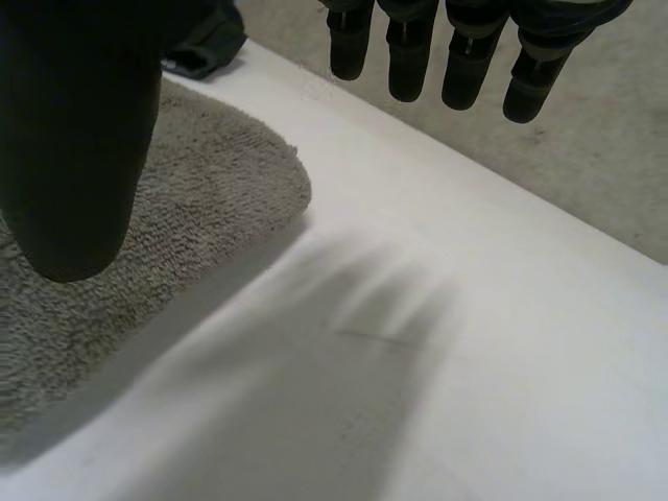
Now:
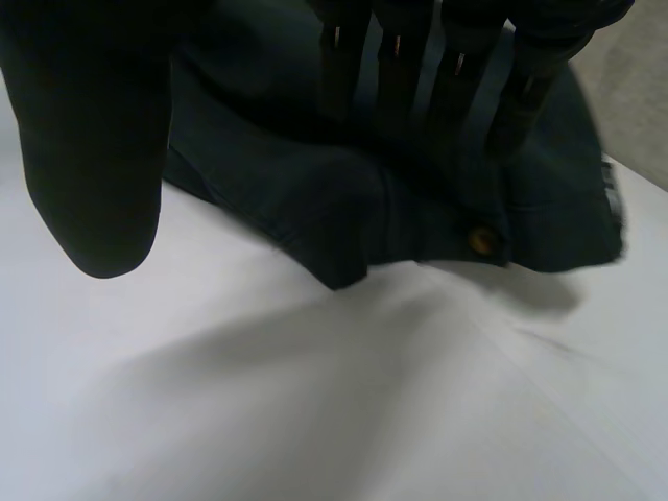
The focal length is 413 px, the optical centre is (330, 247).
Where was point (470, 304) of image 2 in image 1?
[280, 311]
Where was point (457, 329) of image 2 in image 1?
[259, 344]
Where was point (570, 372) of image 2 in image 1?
[395, 367]
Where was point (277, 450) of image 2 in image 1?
out of view
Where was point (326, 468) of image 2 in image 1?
out of view
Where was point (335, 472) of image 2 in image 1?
out of view
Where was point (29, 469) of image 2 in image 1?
out of view
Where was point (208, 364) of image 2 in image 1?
out of view
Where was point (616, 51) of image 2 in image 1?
[438, 49]
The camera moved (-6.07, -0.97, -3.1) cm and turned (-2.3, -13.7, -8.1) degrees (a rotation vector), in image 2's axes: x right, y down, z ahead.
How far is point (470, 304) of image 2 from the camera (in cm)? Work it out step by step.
Same point in image 1: (280, 311)
Lens distortion: small
Corrected for the turn = (280, 311) rotated by (2.3, 13.7, 8.1) degrees = (372, 293)
Parallax in x = 372 - 470 = -98 px
Pixels from centre = 372 - 330 = 42 px
Depth = (focal length * move right - pixels from centre * move ahead) / parallax = (413 * (-6.07) - 42 * (-3.1)) / (-98) = (-2506.91 - (-130.2)) / (-98) = -2376.71 / (-98) = 24.3 cm
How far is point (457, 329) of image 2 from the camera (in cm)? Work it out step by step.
Same point in image 1: (259, 344)
Lens distortion: small
Corrected for the turn = (259, 344) rotated by (2.3, 13.7, 8.1) degrees = (347, 321)
Parallax in x = 347 - 457 = -110 px
Pixels from centre = 347 - 330 = 17 px
Depth = (focal length * move right - pixels from centre * move ahead) / parallax = (413 * (-6.07) - 17 * (-3.1)) / (-110) = (-2506.91 - (-52.7)) / (-110) = -2454.21 / (-110) = 22.3 cm
